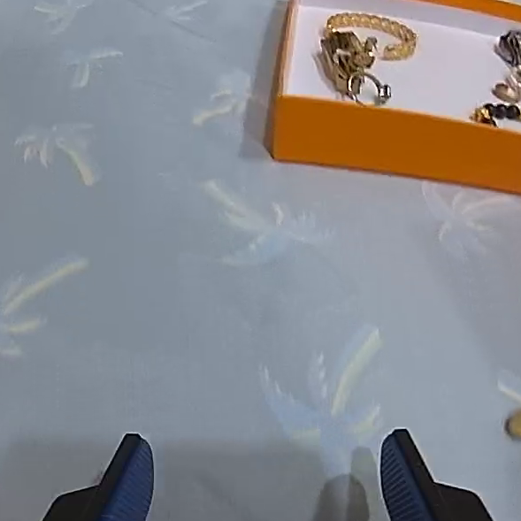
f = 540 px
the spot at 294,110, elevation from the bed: 2.5 cm
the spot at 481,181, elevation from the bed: 0.0 cm
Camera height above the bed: 13.3 cm
